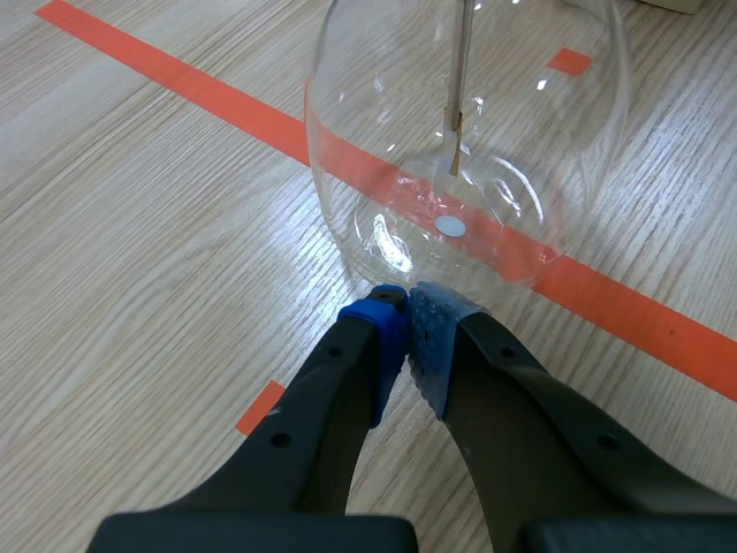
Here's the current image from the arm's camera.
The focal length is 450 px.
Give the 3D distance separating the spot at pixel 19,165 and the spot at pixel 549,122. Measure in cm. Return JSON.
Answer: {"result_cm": 26.3}
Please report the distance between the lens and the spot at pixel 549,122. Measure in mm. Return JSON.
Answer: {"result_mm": 203}
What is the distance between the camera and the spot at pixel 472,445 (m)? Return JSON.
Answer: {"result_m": 0.120}
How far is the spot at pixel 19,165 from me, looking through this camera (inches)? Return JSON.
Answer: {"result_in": 9.0}
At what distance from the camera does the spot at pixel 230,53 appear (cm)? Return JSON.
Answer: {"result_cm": 25.6}
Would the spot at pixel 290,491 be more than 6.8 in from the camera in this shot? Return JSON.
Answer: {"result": false}
